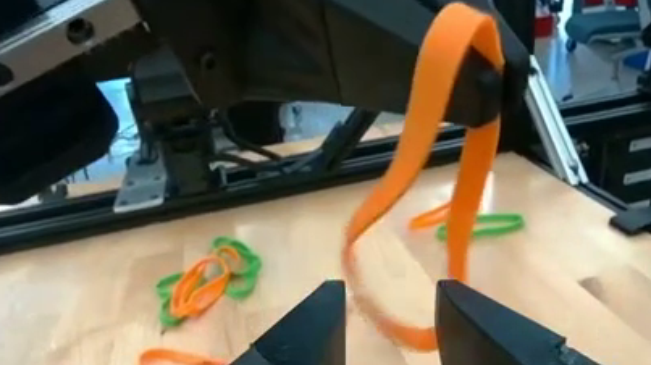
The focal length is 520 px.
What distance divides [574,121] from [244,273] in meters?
0.432

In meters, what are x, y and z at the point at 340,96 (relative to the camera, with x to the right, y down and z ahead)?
(0.003, -0.019, 0.116)

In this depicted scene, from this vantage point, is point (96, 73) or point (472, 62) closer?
point (472, 62)

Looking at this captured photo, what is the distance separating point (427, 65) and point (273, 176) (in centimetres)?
48.4

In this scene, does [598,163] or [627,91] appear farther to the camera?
[627,91]

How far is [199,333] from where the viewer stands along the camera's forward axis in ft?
1.203

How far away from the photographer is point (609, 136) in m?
0.610

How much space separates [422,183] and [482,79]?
469 millimetres

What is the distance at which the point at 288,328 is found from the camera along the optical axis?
0.078 m

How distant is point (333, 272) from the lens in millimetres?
415

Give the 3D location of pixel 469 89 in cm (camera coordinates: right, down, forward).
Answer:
(2.4, -1.6, 8.9)

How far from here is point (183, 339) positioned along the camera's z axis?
36.2cm

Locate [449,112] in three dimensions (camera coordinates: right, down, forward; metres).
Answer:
(0.022, -0.012, 0.093)

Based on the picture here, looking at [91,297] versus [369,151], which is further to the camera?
[369,151]

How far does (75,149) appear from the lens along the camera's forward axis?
139 mm

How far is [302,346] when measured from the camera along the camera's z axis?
0.072 m

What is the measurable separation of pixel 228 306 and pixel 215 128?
226 mm

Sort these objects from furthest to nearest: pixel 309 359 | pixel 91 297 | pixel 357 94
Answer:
pixel 91 297 > pixel 357 94 > pixel 309 359

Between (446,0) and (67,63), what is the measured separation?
0.092 metres

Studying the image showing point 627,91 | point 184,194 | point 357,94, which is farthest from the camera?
point 627,91

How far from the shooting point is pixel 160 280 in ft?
1.439

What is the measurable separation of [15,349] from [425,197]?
1.207 ft

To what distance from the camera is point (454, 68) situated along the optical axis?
83mm
